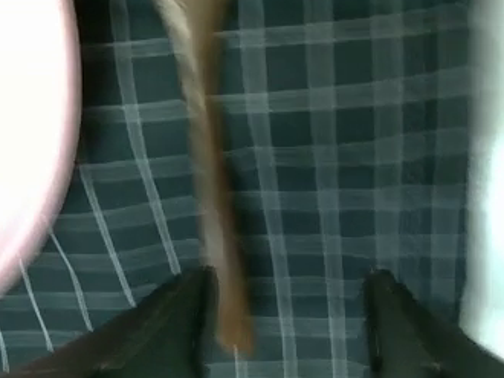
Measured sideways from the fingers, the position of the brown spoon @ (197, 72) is 1 inch left.
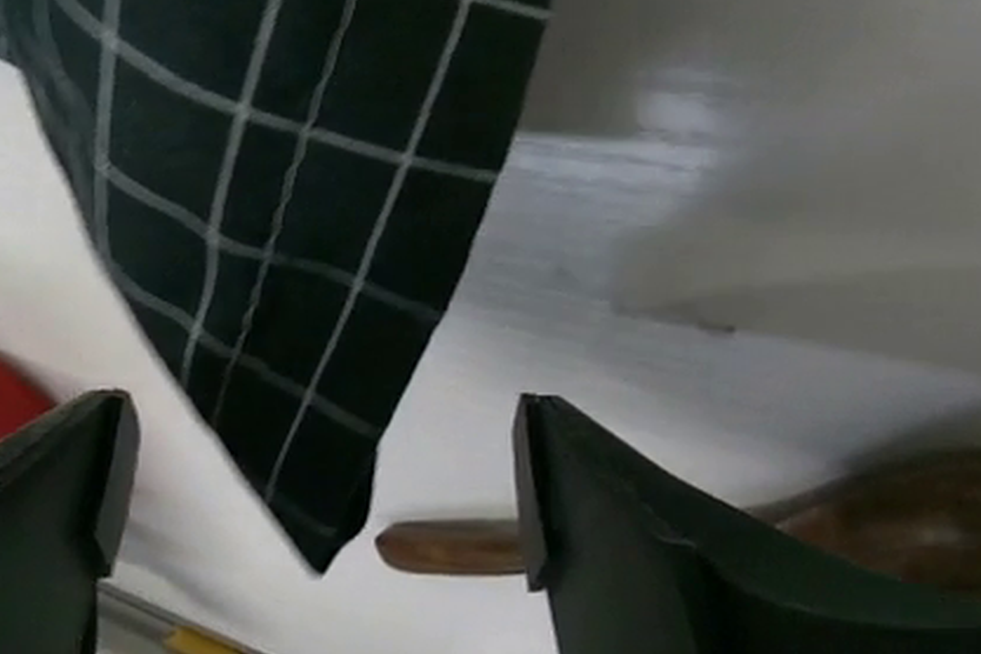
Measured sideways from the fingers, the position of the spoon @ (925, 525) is 4 inches right.
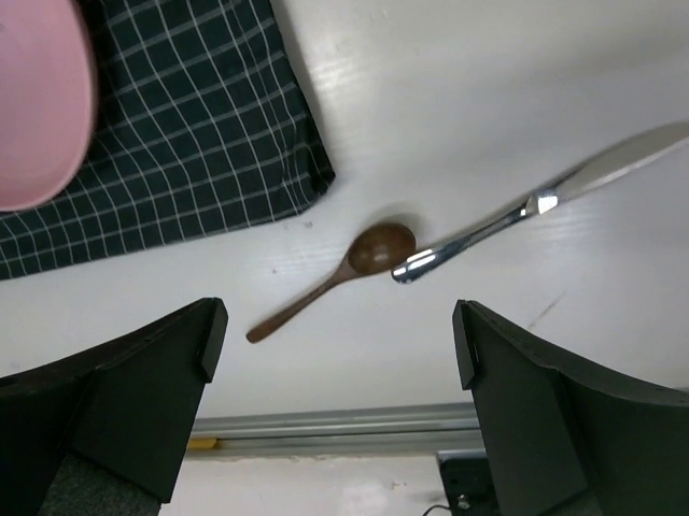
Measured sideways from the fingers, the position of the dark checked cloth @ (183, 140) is 4 inches left.
